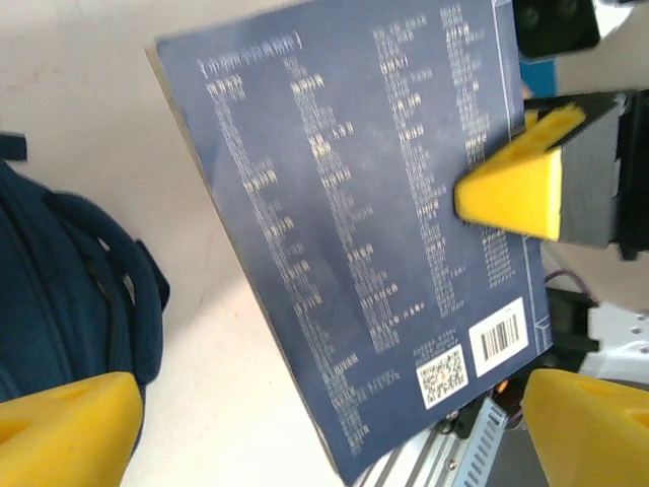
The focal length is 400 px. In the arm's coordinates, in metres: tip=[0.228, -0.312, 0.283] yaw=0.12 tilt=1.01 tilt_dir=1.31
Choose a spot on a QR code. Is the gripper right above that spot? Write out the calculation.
QR code: pixel (442, 377)
Going straight down, the gripper lands at: (157, 425)
Error right in the picture ≈ 0.091 m
Error up in the picture ≈ 0.015 m
Picture right, in the arm's axes = (cos(yaw), sin(yaw)) = (cos(0.12), sin(0.12)) = (0.993, 0.120)
Picture up, in the arm's axes = (-sin(yaw), cos(yaw)) = (-0.120, 0.993)
Move = error right × picture right + error up × picture up = 0.091 × (0.993, 0.120) + 0.015 × (-0.120, 0.993) = (0.089, 0.026) m
Target = tip + move = (0.228, -0.312) + (0.089, 0.026) = (0.317, -0.286) m
Length of the move = √(0.089² + 0.026²) = 0.093 m
Lined up (within 0.02 m)? 0.093 ≥ 0.02, so no
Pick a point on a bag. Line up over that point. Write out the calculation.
Bag: pixel (84, 291)
Going straight down, the gripper lands at: (157, 425)
Error right in the picture ≈ -0.067 m
Error up in the picture ≈ 0.075 m
Picture right, in the arm's axes = (cos(yaw), sin(yaw)) = (cos(0.12), sin(0.12)) = (0.993, 0.120)
Picture up, in the arm's axes = (-sin(yaw), cos(yaw)) = (-0.120, 0.993)
Move = error right × picture right + error up × picture up = -0.067 × (0.993, 0.120) + 0.075 × (-0.120, 0.993) = (-0.076, 0.066) m
Target = tip + move = (0.228, -0.312) + (-0.076, 0.066) = (0.152, -0.246) m
Length of the move = √((-0.076)² + 0.066²) = 0.101 m
Lined up already (within 0.02 m)? 0.101 ≥ 0.02, so no
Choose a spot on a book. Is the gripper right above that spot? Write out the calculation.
Book: pixel (335, 117)
Going straight down, the gripper lands at: (157, 425)
Error right in the picture ≈ 0.004 m
Error up in the picture ≈ 0.088 m
Picture right, in the arm's axes = (cos(yaw), sin(yaw)) = (cos(0.12), sin(0.12)) = (0.993, 0.120)
Picture up, in the arm's axes = (-sin(yaw), cos(yaw)) = (-0.120, 0.993)
Move = error right × picture right + error up × picture up = 0.004 × (0.993, 0.120) + 0.088 × (-0.120, 0.993) = (-0.007, 0.088) m
Target = tip + move = (0.228, -0.312) + (-0.007, 0.088) = (0.221, -0.224) m
Length of the move = √((-0.007)² + 0.088²) = 0.088 m
Lined up (within 0.02 m)? 0.088 ≥ 0.02, so no
